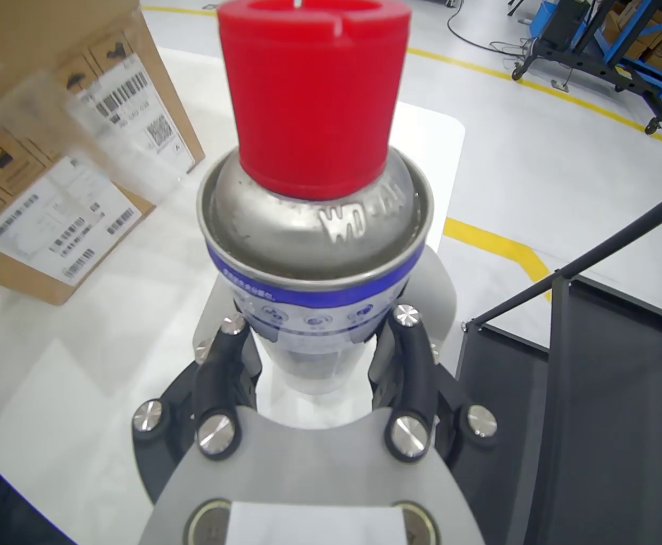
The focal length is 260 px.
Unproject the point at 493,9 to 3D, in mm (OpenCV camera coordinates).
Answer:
(1631, -2609, 2216)

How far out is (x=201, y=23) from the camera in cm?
184.2

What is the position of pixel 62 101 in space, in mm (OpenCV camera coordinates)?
(-204, -130, 163)

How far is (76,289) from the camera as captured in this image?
0.799ft

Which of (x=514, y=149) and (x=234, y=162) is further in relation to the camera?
(x=514, y=149)

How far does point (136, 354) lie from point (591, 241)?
157.4 cm

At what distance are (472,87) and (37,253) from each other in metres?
2.158

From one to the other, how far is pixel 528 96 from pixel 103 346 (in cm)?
235.3

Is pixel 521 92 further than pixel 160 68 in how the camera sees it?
Yes

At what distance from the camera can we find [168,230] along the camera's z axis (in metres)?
0.274

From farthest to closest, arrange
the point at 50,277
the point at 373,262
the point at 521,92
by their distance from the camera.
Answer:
the point at 521,92
the point at 50,277
the point at 373,262

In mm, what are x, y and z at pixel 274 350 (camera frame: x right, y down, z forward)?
(-22, 30, 98)

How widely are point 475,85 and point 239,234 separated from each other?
2.169 m

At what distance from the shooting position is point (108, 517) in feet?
0.571

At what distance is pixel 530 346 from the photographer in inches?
30.91

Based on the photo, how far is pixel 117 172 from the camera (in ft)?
0.743

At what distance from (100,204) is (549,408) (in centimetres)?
69.3

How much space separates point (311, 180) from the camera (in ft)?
0.172

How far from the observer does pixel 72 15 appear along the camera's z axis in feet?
0.418

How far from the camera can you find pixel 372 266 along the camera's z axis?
0.061m

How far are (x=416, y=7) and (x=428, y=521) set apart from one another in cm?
339.0

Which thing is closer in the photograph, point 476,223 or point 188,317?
point 188,317

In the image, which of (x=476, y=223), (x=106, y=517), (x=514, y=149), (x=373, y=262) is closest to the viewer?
(x=373, y=262)
